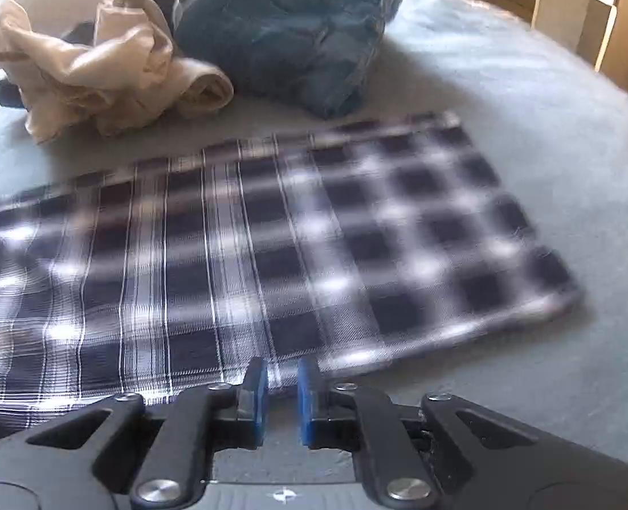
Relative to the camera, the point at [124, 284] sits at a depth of 0.296 meters.
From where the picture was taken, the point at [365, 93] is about 0.455 meters away.
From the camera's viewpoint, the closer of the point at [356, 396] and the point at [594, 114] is the point at [356, 396].
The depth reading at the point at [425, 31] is 0.587 meters.
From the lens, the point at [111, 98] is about 0.358 meters away.
